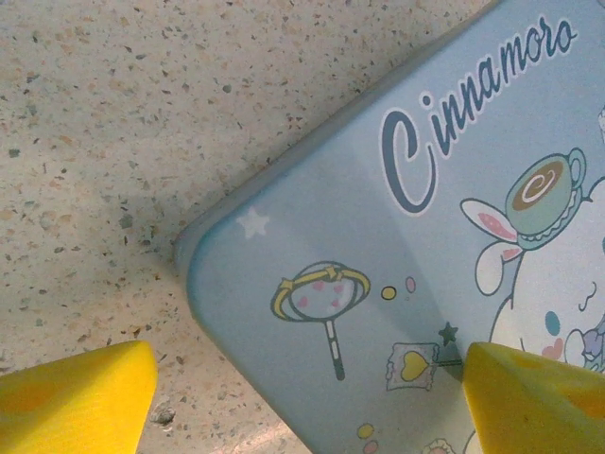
Operator: Would you say the tin seen at (396, 245) lies more than 0.04 m from where the camera is?
Robot: yes
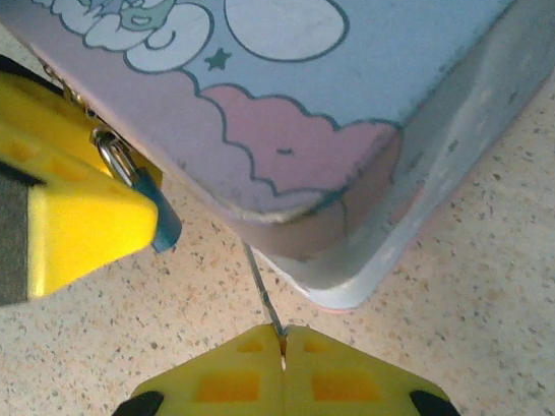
Operator: Would you say the padlock seen at (163, 222) lies more than 0.08 m from where the camera is?
Robot: yes
